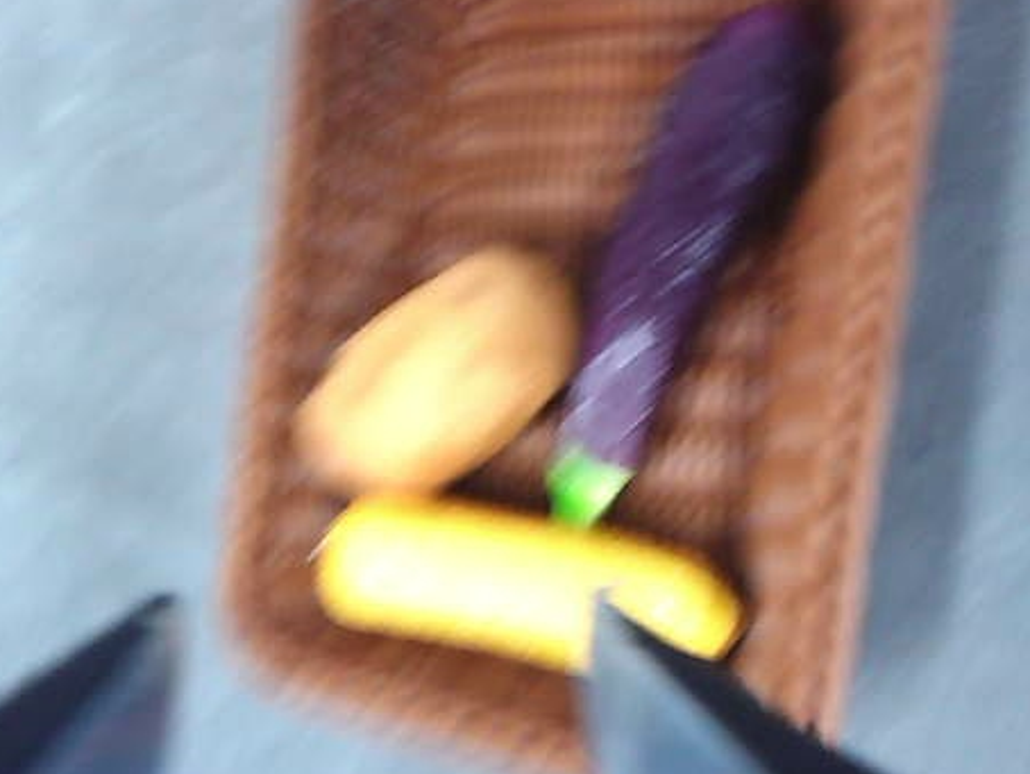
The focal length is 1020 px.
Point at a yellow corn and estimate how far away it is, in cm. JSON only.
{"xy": [520, 582], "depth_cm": 31.3}
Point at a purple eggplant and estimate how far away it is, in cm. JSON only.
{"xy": [693, 241], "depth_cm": 30.2}
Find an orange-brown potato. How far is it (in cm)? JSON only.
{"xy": [441, 368], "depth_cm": 30.7}
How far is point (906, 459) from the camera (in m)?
0.311
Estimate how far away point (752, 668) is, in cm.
29.9
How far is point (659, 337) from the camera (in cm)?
30.8
